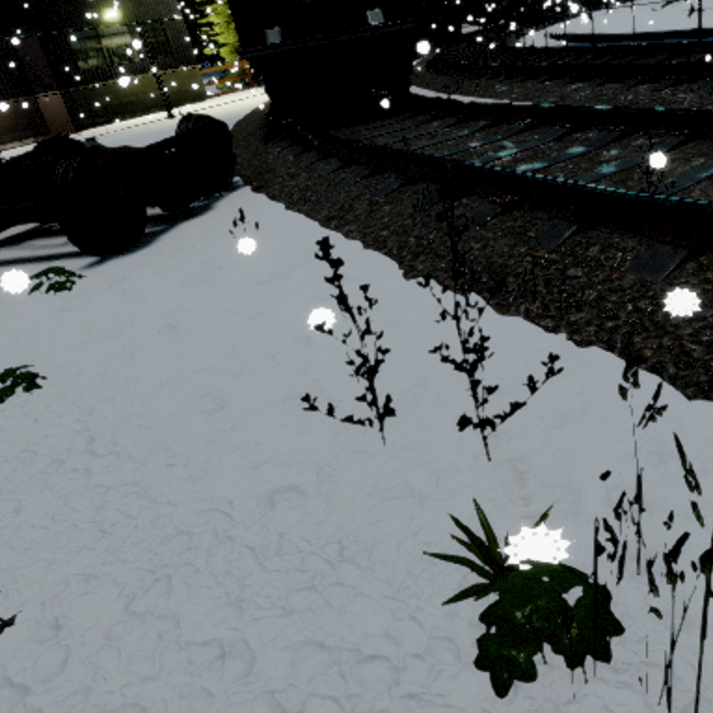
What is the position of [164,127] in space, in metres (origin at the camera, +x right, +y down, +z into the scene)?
(-5.64, -6.93, 18.10)

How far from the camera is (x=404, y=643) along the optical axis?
1683mm

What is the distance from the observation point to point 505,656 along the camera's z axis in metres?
1.46

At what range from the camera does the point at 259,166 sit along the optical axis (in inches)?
336

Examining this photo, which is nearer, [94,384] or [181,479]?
[181,479]

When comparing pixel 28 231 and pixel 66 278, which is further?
pixel 28 231

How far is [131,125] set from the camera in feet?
70.0

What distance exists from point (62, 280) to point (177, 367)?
8.84ft

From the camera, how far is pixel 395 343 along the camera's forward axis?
314 cm

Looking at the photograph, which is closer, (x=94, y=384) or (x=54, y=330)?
(x=94, y=384)

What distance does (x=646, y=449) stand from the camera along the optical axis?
79.9 inches

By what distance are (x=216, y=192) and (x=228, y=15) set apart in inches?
1014

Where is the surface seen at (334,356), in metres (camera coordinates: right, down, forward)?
(-0.10, -0.02, 3.22)

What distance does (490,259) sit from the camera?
12.1 feet

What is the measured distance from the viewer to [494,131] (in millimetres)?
7029

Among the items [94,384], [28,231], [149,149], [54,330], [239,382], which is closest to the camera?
[239,382]

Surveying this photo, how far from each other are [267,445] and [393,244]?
223cm

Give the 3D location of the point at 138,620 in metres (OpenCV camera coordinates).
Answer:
(-0.60, 0.73, 1.95)

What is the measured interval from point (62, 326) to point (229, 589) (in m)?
3.22

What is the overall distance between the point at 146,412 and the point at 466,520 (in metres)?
1.83

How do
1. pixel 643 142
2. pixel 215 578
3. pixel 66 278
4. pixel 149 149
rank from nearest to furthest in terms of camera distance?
pixel 215 578 < pixel 643 142 < pixel 66 278 < pixel 149 149

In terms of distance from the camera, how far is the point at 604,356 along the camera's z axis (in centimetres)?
256

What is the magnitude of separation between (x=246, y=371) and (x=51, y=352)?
1.62 m
